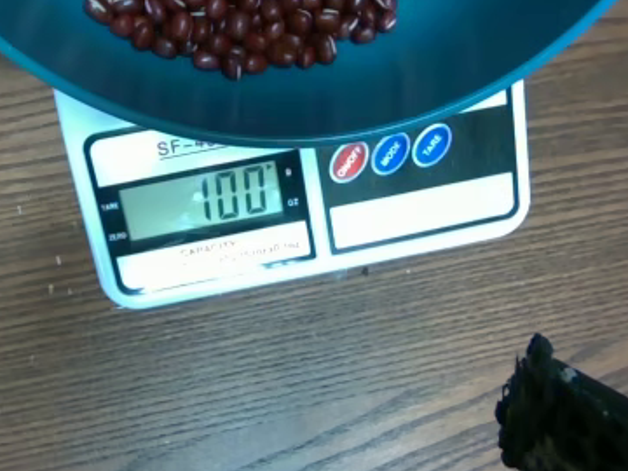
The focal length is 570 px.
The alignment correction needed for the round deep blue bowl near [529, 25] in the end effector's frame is six centimetres to the right and five centimetres up.
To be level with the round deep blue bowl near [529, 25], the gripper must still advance five centimetres.
